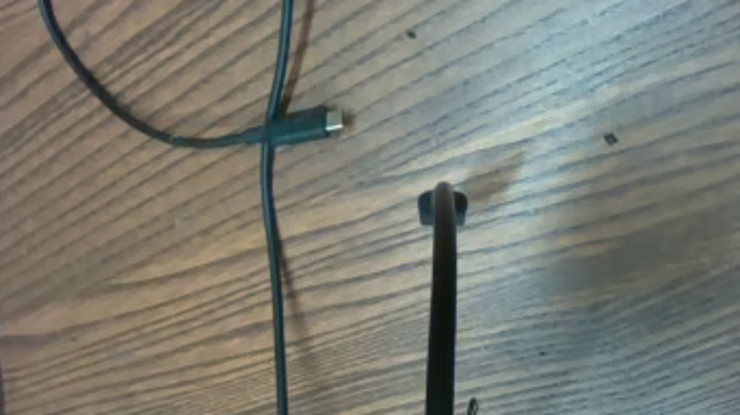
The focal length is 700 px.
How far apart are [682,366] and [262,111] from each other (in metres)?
0.189

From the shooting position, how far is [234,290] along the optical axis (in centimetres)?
30.2

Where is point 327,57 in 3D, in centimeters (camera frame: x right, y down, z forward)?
(-1.5, -5.8, 27.7)

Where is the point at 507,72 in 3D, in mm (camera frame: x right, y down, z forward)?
(51, -49, 254)

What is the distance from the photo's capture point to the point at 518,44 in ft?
0.825

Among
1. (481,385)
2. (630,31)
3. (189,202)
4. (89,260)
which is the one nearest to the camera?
(630,31)

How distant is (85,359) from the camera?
13.08 inches

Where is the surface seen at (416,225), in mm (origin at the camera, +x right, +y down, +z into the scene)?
(19, 7, 272)

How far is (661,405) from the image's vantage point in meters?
0.247

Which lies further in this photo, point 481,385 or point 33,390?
point 33,390

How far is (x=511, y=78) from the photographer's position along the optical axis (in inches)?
9.97

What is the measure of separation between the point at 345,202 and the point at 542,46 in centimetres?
9.6

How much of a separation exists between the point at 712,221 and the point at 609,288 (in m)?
0.043

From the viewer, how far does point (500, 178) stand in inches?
10.19

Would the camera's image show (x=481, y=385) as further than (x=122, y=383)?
No

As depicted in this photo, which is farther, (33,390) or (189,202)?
(33,390)

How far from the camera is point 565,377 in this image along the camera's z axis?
0.258 m

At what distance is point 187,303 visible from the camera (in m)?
0.311

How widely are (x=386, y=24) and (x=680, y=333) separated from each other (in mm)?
158

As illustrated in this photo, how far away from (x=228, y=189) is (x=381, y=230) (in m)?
0.068

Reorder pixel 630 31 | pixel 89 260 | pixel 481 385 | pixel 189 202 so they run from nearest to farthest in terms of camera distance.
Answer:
1. pixel 630 31
2. pixel 481 385
3. pixel 189 202
4. pixel 89 260

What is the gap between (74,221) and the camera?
0.325m

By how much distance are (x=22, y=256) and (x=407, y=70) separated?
0.200 meters
